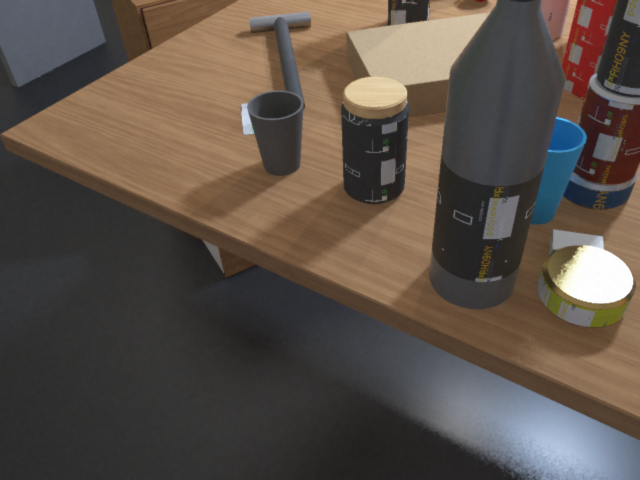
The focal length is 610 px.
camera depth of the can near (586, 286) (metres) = 0.572
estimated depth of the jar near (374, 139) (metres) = 0.662
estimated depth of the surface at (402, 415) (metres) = 1.467
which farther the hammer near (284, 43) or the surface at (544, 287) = hammer near (284, 43)
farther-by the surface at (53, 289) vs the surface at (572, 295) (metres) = 1.273
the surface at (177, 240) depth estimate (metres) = 1.972
